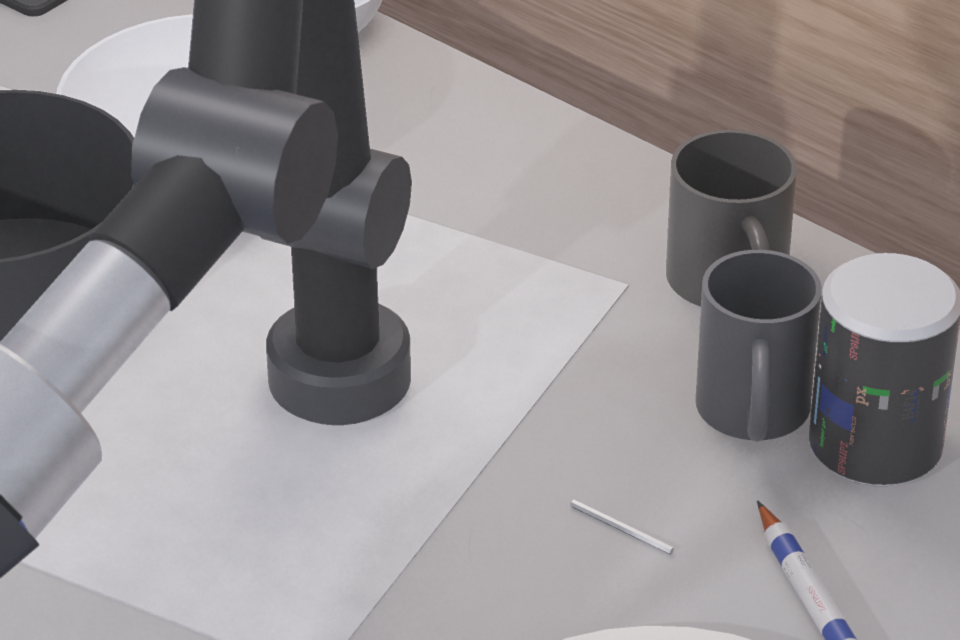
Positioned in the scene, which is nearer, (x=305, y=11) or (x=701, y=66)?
(x=305, y=11)

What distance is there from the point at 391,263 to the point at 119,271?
0.54 m

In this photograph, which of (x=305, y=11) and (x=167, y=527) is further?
(x=167, y=527)

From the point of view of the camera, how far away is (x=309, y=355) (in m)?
1.55

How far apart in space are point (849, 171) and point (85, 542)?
1.952 ft

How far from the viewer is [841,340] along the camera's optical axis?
1.47 m

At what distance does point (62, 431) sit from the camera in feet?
3.63

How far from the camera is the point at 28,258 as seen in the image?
1.52 m

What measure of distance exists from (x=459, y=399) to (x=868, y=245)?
14.96 inches

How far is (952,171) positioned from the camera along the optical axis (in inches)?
68.82

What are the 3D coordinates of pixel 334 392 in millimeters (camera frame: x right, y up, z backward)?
(-80, -40, -1539)

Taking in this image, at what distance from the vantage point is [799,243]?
1.69 m

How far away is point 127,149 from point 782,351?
1.323 feet

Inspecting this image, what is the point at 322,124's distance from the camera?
3.892 ft

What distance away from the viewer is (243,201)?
1.16 metres

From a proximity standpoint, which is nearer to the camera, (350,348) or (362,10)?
(350,348)

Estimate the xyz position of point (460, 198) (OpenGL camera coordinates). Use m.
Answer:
(-0.012, 0.075, -1.729)
